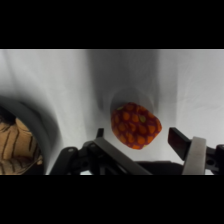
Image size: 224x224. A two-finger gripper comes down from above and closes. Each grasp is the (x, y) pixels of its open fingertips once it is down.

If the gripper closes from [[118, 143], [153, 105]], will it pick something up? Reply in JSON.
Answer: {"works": true}

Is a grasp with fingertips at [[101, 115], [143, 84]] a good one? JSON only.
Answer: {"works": false, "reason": "slips"}

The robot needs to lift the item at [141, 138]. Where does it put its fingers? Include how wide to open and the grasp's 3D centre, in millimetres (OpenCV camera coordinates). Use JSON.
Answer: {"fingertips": [[107, 134], [159, 107]], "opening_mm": 90, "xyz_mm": [31, 13, 187]}

